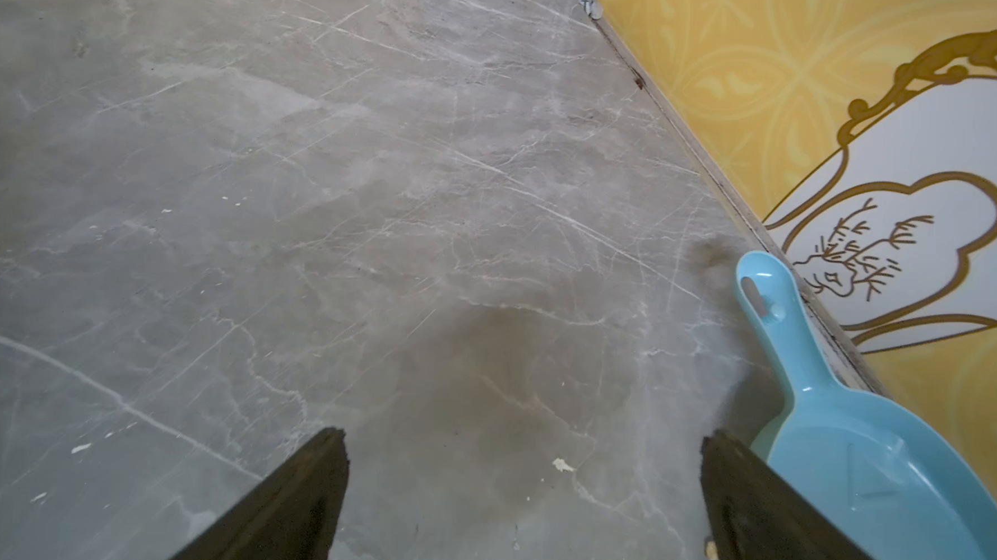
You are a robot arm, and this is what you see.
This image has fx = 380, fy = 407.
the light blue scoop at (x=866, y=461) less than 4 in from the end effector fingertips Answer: nope
